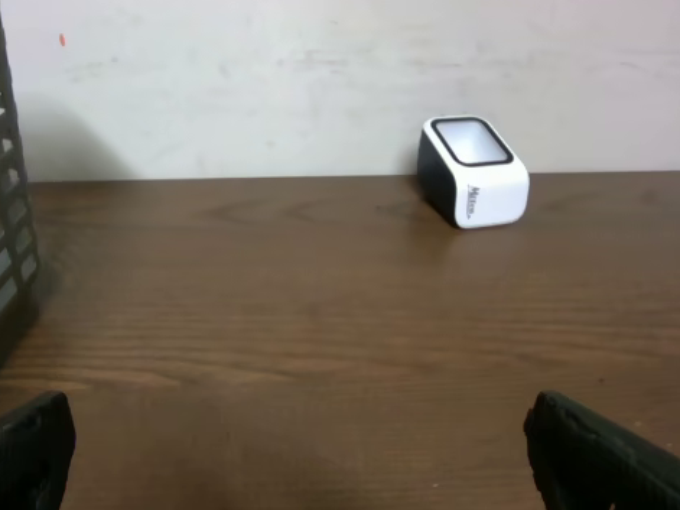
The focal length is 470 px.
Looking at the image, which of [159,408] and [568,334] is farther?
[568,334]

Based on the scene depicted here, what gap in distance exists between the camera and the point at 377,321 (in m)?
0.38

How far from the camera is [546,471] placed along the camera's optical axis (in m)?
0.09

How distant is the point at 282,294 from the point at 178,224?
6.72 inches

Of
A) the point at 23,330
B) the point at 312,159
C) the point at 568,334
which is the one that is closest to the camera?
the point at 23,330

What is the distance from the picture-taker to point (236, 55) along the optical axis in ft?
1.74

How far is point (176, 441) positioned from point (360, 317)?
0.17m

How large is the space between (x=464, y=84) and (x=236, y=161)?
300 millimetres

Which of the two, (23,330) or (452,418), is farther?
(23,330)

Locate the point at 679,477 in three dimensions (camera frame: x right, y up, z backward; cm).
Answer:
(4.5, -3.0, -6.6)

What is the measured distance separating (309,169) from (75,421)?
42.3 centimetres

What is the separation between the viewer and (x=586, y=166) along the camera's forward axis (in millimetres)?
685

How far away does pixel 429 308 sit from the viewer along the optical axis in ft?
1.32

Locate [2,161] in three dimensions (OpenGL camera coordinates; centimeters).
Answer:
(-22.0, 6.1, -28.4)

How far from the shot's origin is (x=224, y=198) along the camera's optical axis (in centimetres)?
56.1

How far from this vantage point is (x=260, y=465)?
266 millimetres

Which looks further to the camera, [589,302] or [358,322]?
[589,302]

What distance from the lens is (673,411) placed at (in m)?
0.33

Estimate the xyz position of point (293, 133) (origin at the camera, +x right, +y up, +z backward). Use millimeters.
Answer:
(-60, 154, -591)

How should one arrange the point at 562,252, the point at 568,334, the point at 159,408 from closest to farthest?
the point at 159,408, the point at 568,334, the point at 562,252

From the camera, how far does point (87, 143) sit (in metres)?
0.55

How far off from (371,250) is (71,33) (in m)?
0.41

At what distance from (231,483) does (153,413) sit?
0.07 meters
